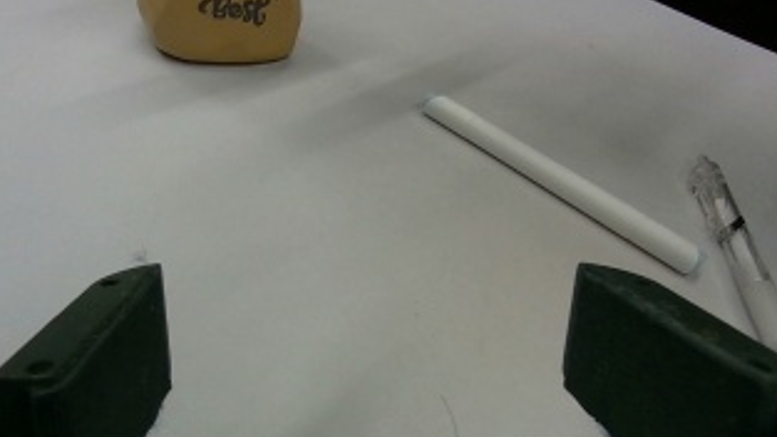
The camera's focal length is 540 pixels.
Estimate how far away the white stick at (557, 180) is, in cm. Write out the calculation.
Real span: about 14.1 cm
Edge pixels: (428, 101), (695, 264)
Span in the image = sqrt((695 - 428)^2 + (264 - 101)^2) = 313 px
Depth = focal length * real span / span in the image = 540 * 14.1 / 313 = 24.3 cm
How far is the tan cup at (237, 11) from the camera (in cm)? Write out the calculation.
Real span: about 7.9 cm
Edge pixels: (140, 11), (299, 11)
Span in the image = 299 - 140 = 159 px
Depth = focal length * real span / span in the image = 540 * 7.9 / 159 = 26.8 cm
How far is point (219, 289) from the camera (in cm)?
18.5
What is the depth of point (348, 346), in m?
0.178
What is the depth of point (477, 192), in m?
0.247
